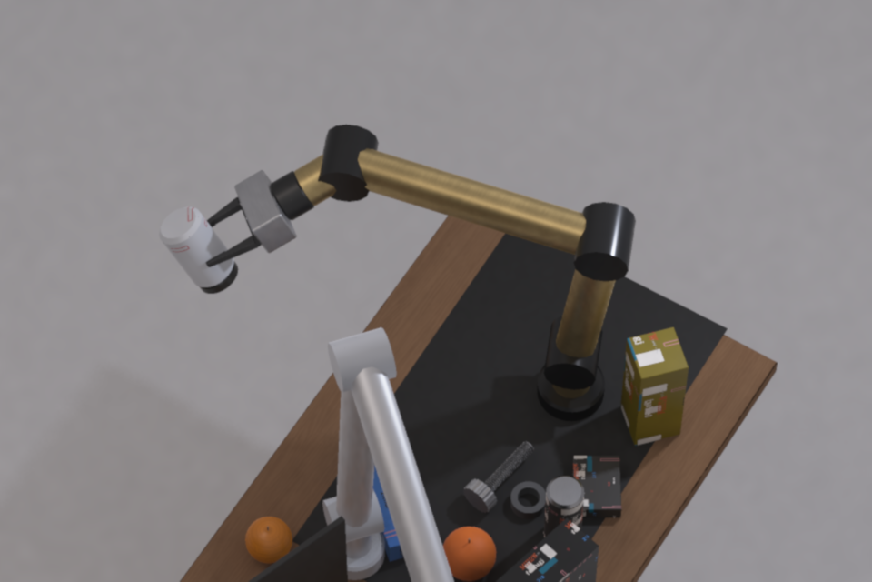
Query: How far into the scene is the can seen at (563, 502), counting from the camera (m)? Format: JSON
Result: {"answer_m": 5.0}
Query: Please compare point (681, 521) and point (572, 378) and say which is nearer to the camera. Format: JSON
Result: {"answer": "point (572, 378)"}
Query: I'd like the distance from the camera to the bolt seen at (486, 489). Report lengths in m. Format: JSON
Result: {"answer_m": 5.1}
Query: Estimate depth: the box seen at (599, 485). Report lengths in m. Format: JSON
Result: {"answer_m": 5.1}
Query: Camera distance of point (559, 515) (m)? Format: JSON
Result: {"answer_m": 5.0}
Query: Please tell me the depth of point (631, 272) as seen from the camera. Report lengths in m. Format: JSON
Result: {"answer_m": 6.4}
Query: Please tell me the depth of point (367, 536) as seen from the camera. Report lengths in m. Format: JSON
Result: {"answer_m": 5.0}
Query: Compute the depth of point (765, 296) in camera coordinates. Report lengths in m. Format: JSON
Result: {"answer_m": 6.4}
